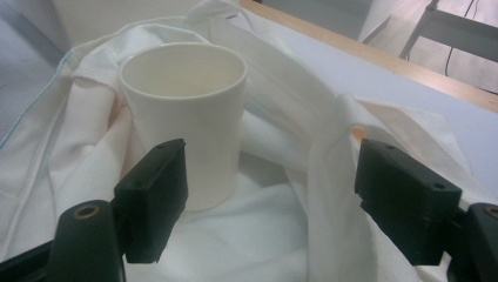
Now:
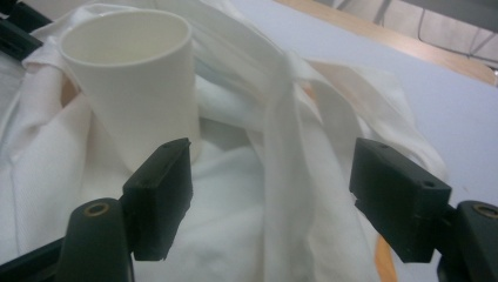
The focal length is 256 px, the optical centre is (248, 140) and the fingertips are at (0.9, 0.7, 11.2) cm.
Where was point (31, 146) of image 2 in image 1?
[73, 166]
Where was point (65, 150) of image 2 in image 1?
[106, 173]
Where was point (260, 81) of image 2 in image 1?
[305, 119]
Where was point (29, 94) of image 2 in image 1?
[78, 111]
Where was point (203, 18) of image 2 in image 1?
[255, 54]
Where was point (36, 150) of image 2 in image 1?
[79, 171]
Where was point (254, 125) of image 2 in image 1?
[294, 163]
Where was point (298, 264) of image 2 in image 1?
out of view
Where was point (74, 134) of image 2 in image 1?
[117, 157]
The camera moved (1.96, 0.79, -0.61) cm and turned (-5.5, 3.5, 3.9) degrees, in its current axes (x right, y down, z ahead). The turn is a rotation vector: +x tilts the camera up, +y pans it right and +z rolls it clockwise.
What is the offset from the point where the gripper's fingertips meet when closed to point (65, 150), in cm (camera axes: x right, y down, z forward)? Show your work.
Same point in image 1: (106, 173)
Lens distortion: small
Corrected for the turn = (106, 173) rotated by (5.5, -3.5, -3.9) degrees = (88, 159)
Shift in x = 88 - 65 = 23 px
Pixels from centre = 88 - 248 = -160 px
Depth = (focal length * move right - pixels from centre * move ahead) / shift = (256 * 1.96 - (-160) * (-0.61)) / 23 = (501.76 - 97.6) / 23 = 404.16 / 23 = 17.6 cm
Right of the camera = (x - centre x) * depth / focal length = (65 - 248) * 17.6 / 256 = -12.6 cm
Down from the camera = (y - centre y) * depth / focal length = (150 - 140) * 17.6 / 256 = 0.7 cm
From the fingertips = (right, down, depth) - fingertips = (-12.6, 0.7, 17.6) - (0.9, 0.7, 11.2) = (-13.5, 0.0, 6.4) cm
Between the fingers? no
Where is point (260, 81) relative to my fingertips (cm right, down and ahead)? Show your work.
Same point in image 1: (305, 119)
Lens distortion: small
Corrected for the turn = (305, 119) rotated by (5.5, -3.5, -3.9) degrees = (287, 91)
Shift in x = 287 - 260 = 27 px
Pixels from centre = 287 - 248 = 39 px
Depth = (focal length * move right - pixels from centre * move ahead) / shift = (256 * 1.96 - 39 * (-0.61)) / 27 = (501.76 - (-23.79)) / 27 = 525.55 / 27 = 19.5 cm
Right of the camera = (x - centre x) * depth / focal length = (260 - 248) * 19.5 / 256 = 0.9 cm
Down from the camera = (y - centre y) * depth / focal length = (81 - 140) * 19.5 / 256 = -4.5 cm
From the fingertips = (right, down, depth) - fingertips = (0.9, -4.5, 19.5) - (0.9, 0.7, 11.2) = (0.0, -5.2, 8.3) cm
Between the fingers? no
